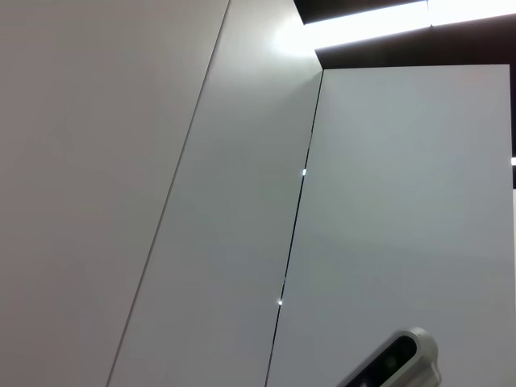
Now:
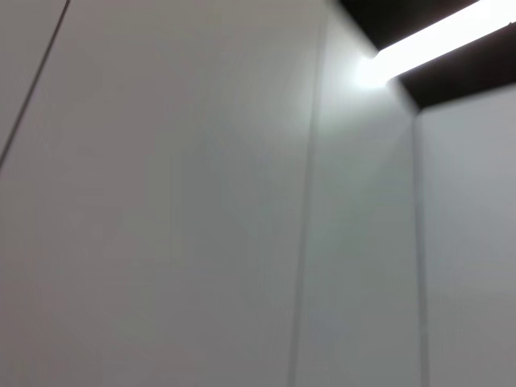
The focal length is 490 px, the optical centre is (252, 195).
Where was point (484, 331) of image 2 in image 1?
[332, 281]
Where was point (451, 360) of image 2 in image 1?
[297, 303]
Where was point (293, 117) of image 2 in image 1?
[198, 19]
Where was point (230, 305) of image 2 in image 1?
[81, 182]
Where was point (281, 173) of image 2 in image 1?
[171, 71]
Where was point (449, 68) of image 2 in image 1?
[366, 54]
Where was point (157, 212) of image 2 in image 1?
[11, 52]
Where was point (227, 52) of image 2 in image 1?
out of view
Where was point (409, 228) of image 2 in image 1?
[289, 176]
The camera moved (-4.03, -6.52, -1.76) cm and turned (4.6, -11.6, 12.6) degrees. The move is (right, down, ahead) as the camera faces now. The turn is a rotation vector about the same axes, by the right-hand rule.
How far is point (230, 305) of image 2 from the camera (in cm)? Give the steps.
Same point in image 1: (81, 182)
Lens distortion: small
With the camera's turn undone = (81, 182) rotated by (-4.6, 11.6, -12.6) degrees = (191, 246)
Shift in y = 246 − 305 = -59 px
Pixels from centre = 246 − 195 = 51 px
Depth = (focal length × move down − pixels from centre × move ahead) ÷ shift = (490 × (-6.52) − 51 × (-1.76)) ÷ (-59) = (-3194.8 − (-89.76)) ÷ (-59) = -3105.04 ÷ (-59) = 52.6 cm
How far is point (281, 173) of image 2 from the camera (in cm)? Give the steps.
Same point in image 1: (171, 71)
Lens distortion: small
With the camera's turn undone = (171, 71) rotated by (-4.6, 11.6, -12.6) degrees = (251, 123)
Shift in y = 123 − 173 = -50 px
Pixels from centre = 123 − 195 = -72 px
Depth = (focal length × move down − pixels from centre × move ahead) ÷ shift = (490 × (-6.52) − (-72) × (-1.76)) ÷ (-50) = (-3194.8 − 126.72) ÷ (-50) = -3321.52 ÷ (-50) = 66.4 cm
